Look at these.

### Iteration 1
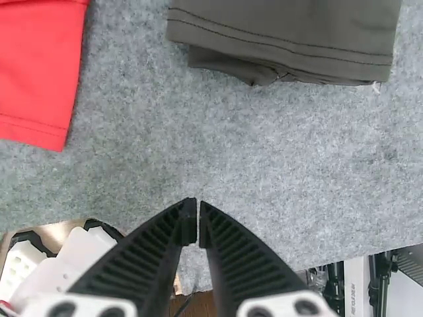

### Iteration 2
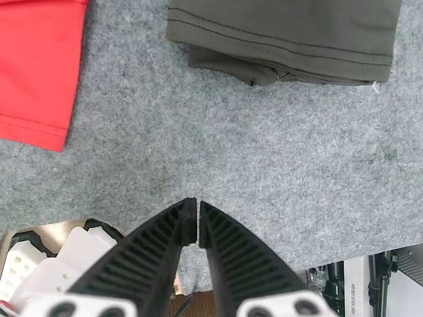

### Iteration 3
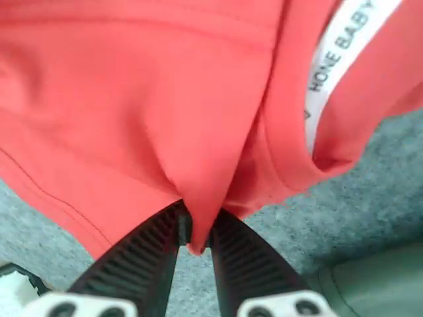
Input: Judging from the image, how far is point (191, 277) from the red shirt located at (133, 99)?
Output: 120 millimeters
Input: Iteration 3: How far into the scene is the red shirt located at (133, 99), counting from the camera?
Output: 117 millimeters
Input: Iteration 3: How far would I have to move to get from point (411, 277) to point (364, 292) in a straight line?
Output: 20 millimeters
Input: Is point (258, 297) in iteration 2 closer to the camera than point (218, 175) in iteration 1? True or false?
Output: true
